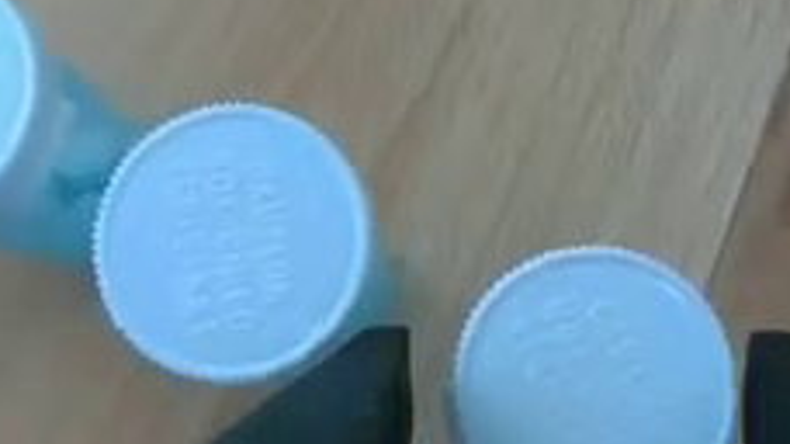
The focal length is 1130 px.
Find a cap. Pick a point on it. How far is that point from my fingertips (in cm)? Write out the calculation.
Where the fingertips would meet: at (599, 385), depth ≈ 11.0 cm
Cap: at (594, 390), depth ≈ 10.0 cm
Forward = object depth - fingertip depth = 10.0 - 11.0 = -1.0 cm
Right of the fingertips ≈ -0.1 cm
Down from the fingertips ≈ -0.1 cm
Total distance = √(forward² + right² + down²) = √((-1.0)² + (-0.1)² + (-0.1)²) = 1.0 cm
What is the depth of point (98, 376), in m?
0.16
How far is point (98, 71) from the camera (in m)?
0.17
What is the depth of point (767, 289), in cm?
30.7
